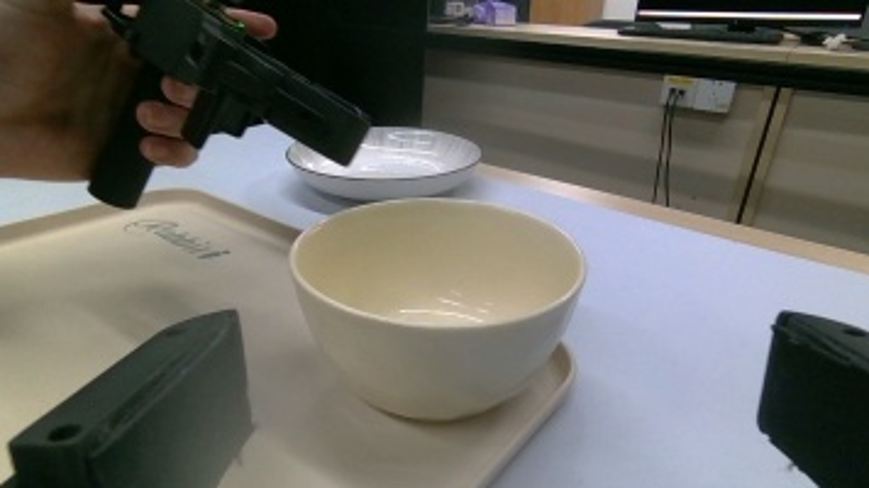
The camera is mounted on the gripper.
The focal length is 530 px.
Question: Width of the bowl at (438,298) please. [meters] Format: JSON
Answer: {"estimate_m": 0.102}

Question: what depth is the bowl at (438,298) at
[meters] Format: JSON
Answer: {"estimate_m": 0.294}

